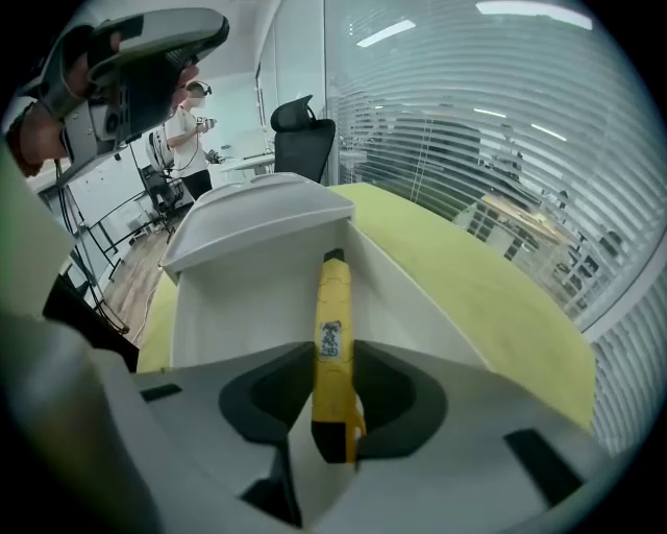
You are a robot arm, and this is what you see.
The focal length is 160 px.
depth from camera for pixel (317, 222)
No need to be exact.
about 14 cm

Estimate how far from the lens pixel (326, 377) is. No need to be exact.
about 9 cm

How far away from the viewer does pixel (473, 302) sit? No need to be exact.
about 16 cm

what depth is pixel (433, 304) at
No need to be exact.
about 9 cm

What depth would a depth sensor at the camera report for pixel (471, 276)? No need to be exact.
about 19 cm

